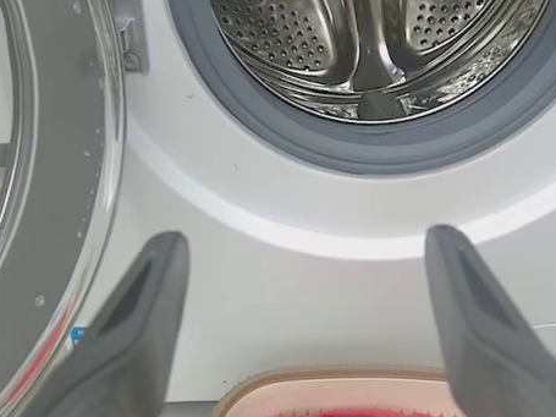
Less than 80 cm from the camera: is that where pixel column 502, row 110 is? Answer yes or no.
Yes
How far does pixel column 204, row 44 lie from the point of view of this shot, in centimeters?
The depth is 46.3 cm.
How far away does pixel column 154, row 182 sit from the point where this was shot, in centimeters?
Close to 50.7 cm.
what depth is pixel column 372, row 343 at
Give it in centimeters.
About 60.9 cm from the camera.
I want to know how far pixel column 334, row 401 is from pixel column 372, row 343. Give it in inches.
I get 3.2 in.
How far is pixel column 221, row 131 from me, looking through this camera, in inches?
About 19.7 in from the camera.
